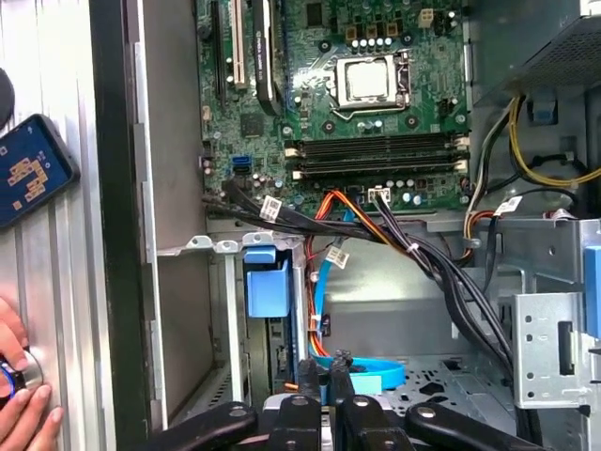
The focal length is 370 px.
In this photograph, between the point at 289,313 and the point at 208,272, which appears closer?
the point at 289,313

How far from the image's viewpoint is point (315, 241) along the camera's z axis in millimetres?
307

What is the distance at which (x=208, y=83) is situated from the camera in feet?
1.159

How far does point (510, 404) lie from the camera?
0.275 metres

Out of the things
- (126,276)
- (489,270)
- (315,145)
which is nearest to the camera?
(126,276)

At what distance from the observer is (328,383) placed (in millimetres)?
152

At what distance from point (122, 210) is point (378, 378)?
155 mm

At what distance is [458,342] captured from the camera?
35.8cm

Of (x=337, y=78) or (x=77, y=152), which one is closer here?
(x=337, y=78)

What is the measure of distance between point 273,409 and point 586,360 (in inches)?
6.95

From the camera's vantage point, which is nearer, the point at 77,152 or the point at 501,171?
the point at 501,171

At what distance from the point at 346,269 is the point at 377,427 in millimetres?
272

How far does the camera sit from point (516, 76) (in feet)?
0.900

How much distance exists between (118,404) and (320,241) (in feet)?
0.590

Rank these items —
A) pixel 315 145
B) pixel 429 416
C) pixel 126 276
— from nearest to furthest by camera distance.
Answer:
pixel 429 416 < pixel 126 276 < pixel 315 145

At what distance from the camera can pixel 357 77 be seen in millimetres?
338

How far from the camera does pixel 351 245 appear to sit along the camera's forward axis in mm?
364

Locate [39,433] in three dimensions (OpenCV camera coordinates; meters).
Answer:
(-0.269, 0.210, 0.380)

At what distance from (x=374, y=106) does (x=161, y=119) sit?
186 millimetres

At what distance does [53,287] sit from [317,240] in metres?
0.293

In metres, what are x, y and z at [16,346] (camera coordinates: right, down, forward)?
(-0.288, 0.118, 0.372)

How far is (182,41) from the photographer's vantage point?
319mm

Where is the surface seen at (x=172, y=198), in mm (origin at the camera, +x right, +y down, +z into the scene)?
(-94, -23, 273)
